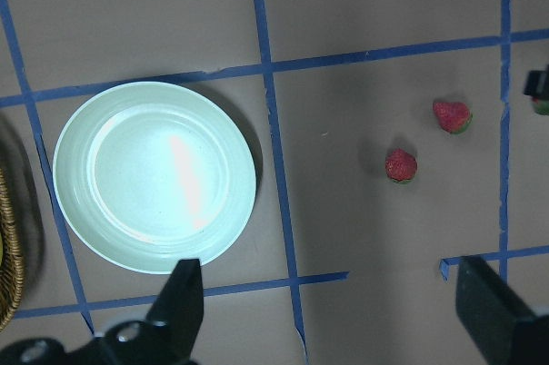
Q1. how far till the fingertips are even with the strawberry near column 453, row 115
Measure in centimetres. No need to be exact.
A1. 27 centimetres.

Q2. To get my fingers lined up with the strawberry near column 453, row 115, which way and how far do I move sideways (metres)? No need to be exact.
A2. It's 0.13 metres to the right.

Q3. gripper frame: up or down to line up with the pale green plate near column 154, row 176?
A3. The gripper should go down.

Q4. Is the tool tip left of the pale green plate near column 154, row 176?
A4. No

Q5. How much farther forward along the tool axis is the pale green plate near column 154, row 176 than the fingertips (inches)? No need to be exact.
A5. 11 inches in the pointing direction.

